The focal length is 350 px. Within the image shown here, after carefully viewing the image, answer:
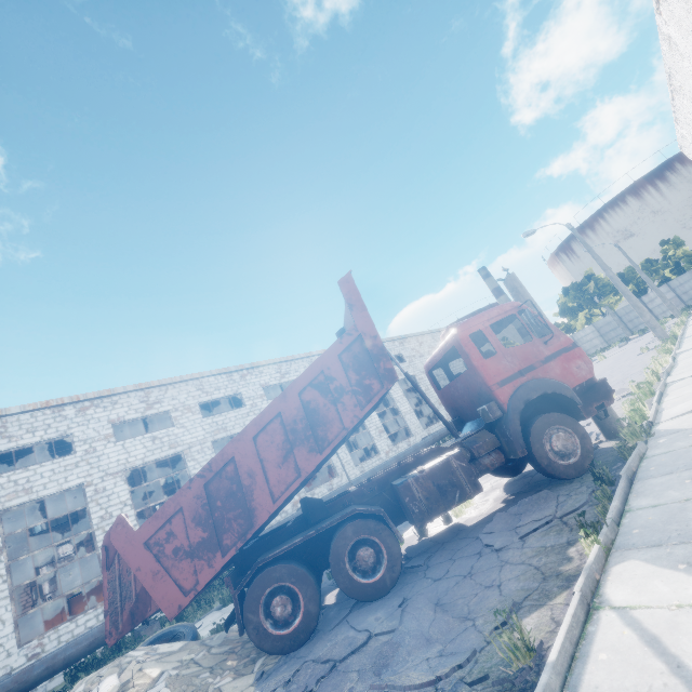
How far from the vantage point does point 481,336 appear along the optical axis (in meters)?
9.88

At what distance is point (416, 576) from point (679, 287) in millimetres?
52075

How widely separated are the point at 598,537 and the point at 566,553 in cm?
53

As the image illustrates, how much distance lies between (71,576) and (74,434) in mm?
38060

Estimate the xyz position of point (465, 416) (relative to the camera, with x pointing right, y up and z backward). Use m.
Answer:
(3.02, -1.79, -8.76)

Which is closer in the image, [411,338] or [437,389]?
[437,389]

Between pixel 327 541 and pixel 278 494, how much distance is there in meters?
1.47

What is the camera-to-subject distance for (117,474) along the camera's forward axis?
17.2m

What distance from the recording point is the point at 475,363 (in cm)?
725

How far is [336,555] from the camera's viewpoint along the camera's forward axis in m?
6.00

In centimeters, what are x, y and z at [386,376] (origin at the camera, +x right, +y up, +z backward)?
(81, -62, -695)

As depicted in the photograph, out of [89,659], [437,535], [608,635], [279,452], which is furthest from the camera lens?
[89,659]

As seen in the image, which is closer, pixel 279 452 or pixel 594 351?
pixel 279 452

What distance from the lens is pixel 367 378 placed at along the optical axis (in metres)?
6.95

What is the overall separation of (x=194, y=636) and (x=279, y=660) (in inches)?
125

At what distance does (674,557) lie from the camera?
343cm

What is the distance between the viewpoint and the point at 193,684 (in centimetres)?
546

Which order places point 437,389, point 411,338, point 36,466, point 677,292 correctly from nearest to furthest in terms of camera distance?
point 437,389
point 36,466
point 411,338
point 677,292

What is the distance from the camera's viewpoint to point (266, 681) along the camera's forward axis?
5.08m

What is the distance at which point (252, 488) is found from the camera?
6.14 metres

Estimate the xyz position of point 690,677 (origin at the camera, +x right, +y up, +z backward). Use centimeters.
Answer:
(229, -220, -230)

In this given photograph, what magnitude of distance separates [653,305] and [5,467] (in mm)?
63552

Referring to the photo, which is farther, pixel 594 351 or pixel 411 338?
pixel 594 351
